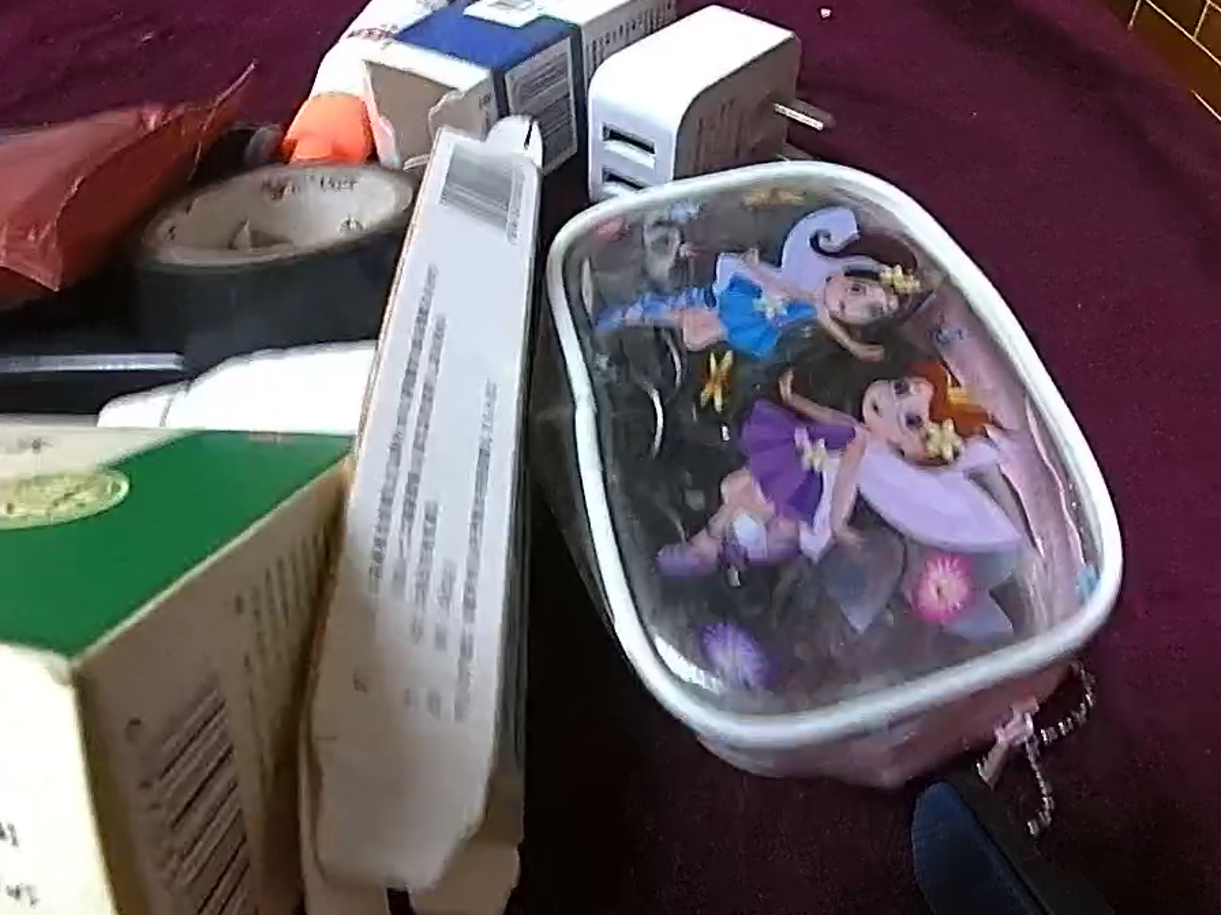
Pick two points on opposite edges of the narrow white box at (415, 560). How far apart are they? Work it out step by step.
Actual size ≈ 2.1 cm
Edges: (335, 558), (524, 564)
Apparent size = sqrt((524 - 335)^2 + (564 - 558)^2) = 189 px
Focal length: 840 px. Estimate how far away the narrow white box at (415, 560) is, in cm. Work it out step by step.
Distance = focal length * actual size / apparent size = 840 * 2.1 / 189 = 9.3 cm
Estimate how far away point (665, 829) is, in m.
0.112
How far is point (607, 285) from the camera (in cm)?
12.8
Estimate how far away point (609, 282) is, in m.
0.128
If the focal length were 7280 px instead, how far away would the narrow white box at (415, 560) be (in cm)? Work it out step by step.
Distance = focal length * actual size / apparent size = 7280 * 2.1 / 189 = 80.9 cm
